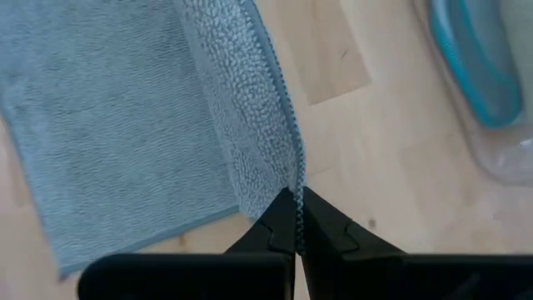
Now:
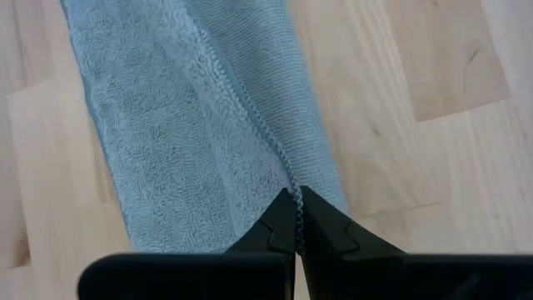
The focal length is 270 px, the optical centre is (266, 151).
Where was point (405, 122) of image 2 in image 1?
[300, 106]
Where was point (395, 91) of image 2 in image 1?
[290, 82]
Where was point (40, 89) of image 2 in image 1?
out of view
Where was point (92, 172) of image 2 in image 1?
[5, 176]
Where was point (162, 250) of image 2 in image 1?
[90, 244]
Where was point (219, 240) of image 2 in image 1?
[148, 225]
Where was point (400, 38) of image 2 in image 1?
[290, 41]
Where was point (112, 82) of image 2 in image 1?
[26, 85]
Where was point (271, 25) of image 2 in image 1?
[183, 30]
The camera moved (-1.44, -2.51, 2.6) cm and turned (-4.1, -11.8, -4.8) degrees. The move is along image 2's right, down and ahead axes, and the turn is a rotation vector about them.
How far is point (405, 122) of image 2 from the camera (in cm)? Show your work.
Match in image 1: (300, 106)
Lens distortion: small
Corrected for the turn = (300, 106) rotated by (4.1, 11.8, 4.8) degrees = (365, 89)
Parallax in x = 365 - 405 = -40 px
Pixels from centre = 365 - 266 = 99 px
Depth = (focal length × move right - pixels from centre × move ahead) / parallax = (270 × (-1.44) - 99 × 2.6) / (-40) = (-388.8 - 257.4) / (-40) = -646.2 / (-40) = 16.2 cm
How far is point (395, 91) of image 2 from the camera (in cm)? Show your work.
Match in image 1: (290, 82)
Lens distortion: small
Corrected for the turn = (290, 82) rotated by (4.1, 11.8, 4.8) degrees = (356, 62)
Parallax in x = 356 - 395 = -39 px
Pixels from centre = 356 - 266 = 90 px
Depth = (focal length × move right - pixels from centre × move ahead) / parallax = (270 × (-1.44) - 90 × 2.6) / (-39) = (-388.8 - 234) / (-39) = -622.8 / (-39) = 16.0 cm
